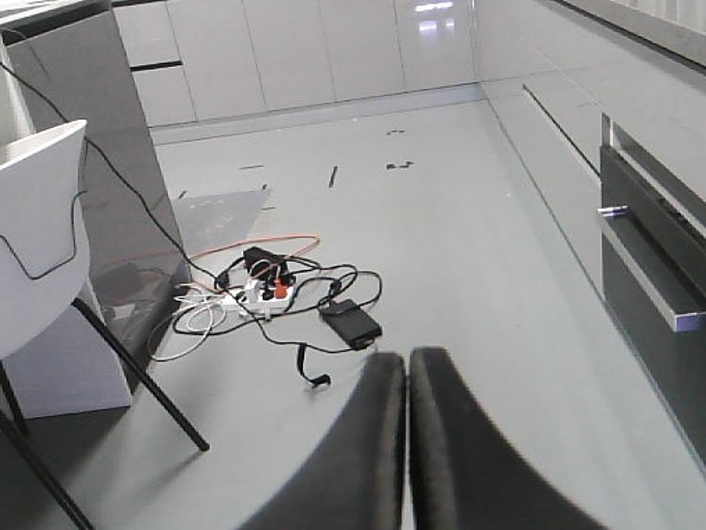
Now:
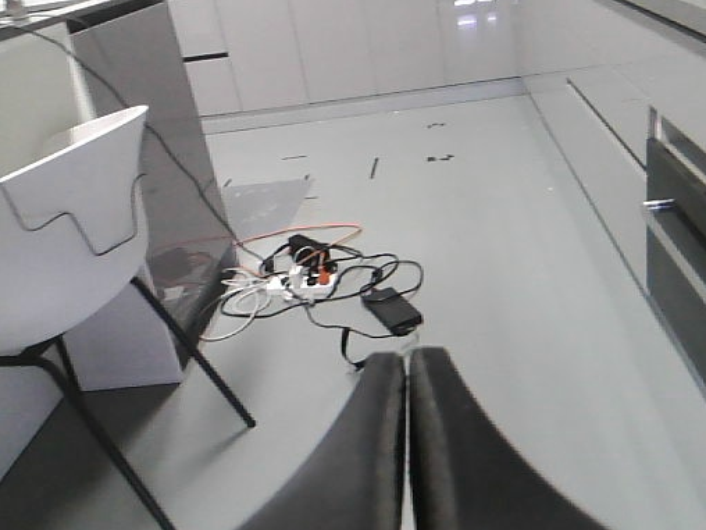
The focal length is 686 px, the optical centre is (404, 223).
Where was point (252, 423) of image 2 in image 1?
[205, 447]
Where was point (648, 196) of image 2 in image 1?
[602, 203]
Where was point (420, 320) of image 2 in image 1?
[379, 333]
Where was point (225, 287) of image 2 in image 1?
[178, 303]
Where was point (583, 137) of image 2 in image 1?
[539, 143]
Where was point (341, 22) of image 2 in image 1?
[297, 30]
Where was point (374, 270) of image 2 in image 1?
[332, 282]
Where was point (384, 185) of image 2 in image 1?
[343, 194]
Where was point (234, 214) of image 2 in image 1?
[188, 228]
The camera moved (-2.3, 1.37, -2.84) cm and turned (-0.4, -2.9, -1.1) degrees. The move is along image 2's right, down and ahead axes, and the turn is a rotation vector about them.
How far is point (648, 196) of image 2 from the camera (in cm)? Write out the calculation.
Match in image 1: (602, 203)
Lens distortion: small
Without the rotation = (602, 203) rotated by (0.4, 2.9, 1.1) degrees = (641, 202)
Disparity in x = 641 - 648 = -7 px, too small to triangulate
Depth by eye ≈ 155.1 cm
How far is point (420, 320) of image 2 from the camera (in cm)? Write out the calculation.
Match in image 1: (379, 333)
Lens distortion: small
Without the rotation = (379, 333) rotated by (0.4, 2.9, 1.1) degrees = (412, 328)
Disparity in x = 412 - 420 = -8 px, too small to triangulate
Depth by eye ≈ 185.4 cm
